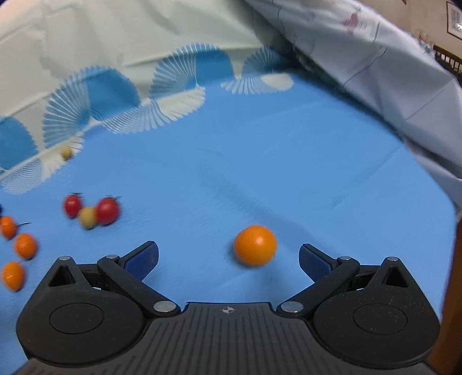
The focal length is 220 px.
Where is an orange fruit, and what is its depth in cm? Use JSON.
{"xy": [255, 244], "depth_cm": 18.0}
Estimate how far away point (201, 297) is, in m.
0.174
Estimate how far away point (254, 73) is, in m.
0.626
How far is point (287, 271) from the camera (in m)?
0.185
